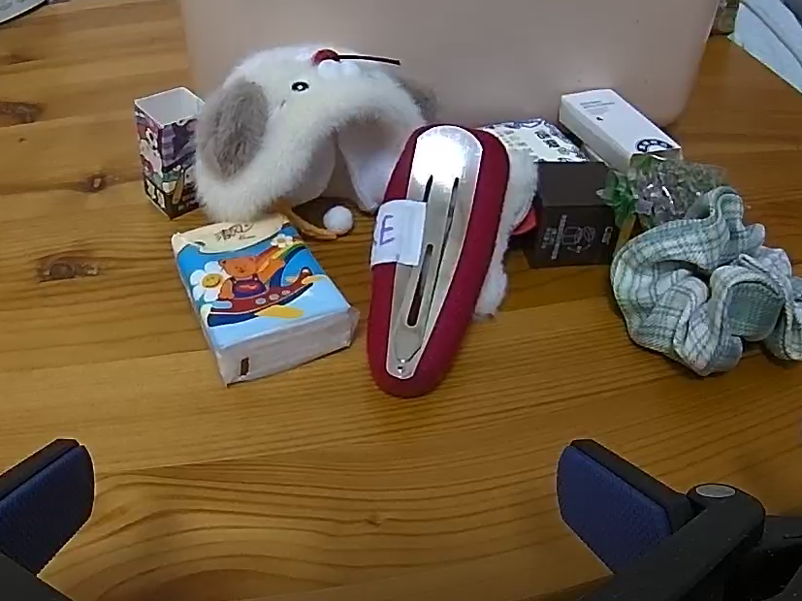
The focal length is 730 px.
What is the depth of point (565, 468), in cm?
13.5
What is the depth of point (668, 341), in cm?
24.0
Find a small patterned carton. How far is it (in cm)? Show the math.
Location: (169, 154)
Edges: (167, 90), (167, 216)
Span in pixels = 216 − 90 = 126 px
Real span ≈ 5.5 cm
Depth = focal length × real span ÷ span in pixels = 730 × 5.5 ÷ 126 = 31.9 cm
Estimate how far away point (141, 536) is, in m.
0.197
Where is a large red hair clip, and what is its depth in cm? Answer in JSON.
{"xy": [426, 261], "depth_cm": 24.7}
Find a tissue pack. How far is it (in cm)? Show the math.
Location: (261, 295)
Edges: (196, 316), (321, 266)
Span in pixels = √((321 − 196)² + (316 − 266)²) = 135 px
Real span ≈ 4.7 cm
Depth = focal length × real span ÷ span in pixels = 730 × 4.7 ÷ 135 = 25.4 cm
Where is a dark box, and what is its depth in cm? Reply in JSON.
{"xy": [571, 222], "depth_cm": 27.4}
